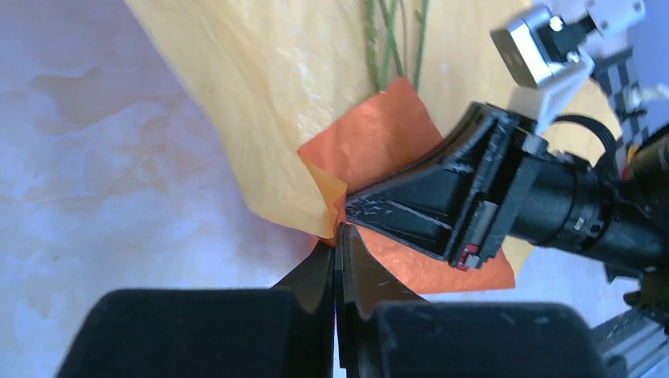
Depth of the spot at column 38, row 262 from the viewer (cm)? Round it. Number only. 17
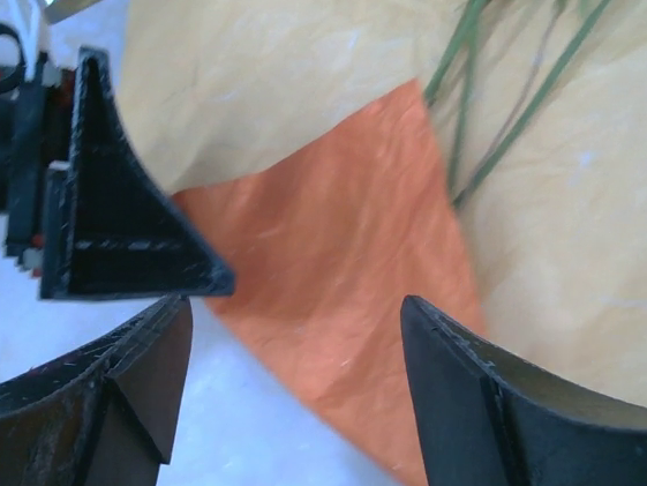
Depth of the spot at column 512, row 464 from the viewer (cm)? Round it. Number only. 7
